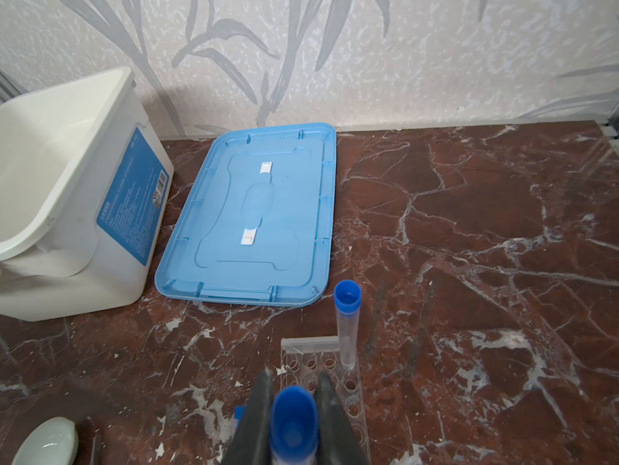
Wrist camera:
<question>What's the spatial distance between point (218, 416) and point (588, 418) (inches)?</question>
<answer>Roughly 13.1 in.</answer>
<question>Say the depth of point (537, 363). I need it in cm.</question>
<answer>Estimated at 26.4 cm.</answer>
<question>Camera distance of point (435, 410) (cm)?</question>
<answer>Approximately 25.2 cm.</answer>
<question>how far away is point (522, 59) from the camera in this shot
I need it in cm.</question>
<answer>41.9 cm from the camera.</answer>
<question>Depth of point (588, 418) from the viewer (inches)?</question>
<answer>Approximately 9.4 in.</answer>
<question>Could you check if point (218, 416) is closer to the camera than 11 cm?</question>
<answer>No</answer>
